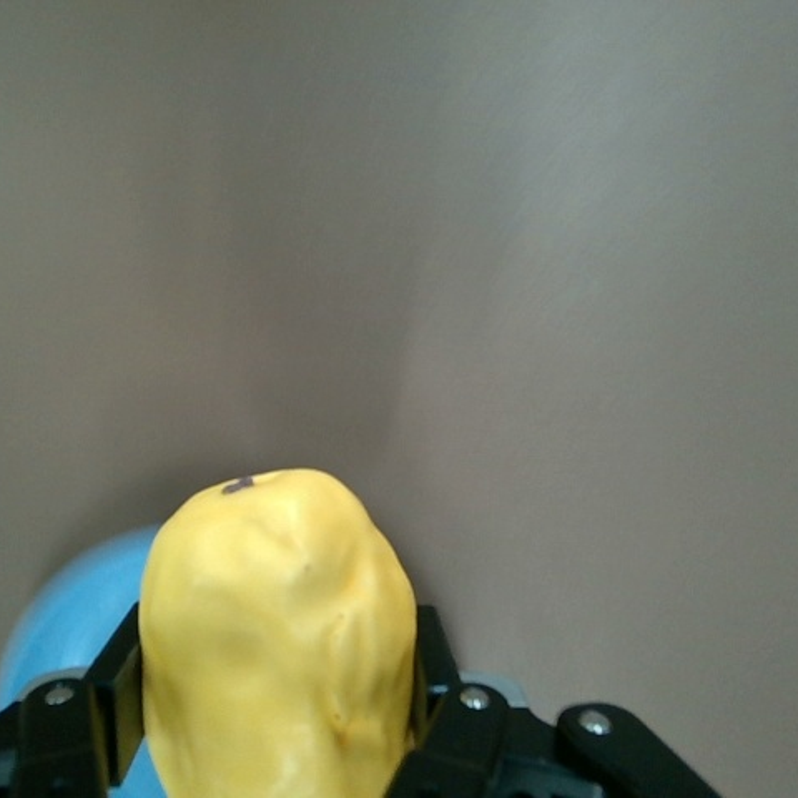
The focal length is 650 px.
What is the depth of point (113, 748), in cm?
12.0
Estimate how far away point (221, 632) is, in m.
0.12
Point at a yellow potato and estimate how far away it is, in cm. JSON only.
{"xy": [276, 649], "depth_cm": 11.7}
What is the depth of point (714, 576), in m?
0.24
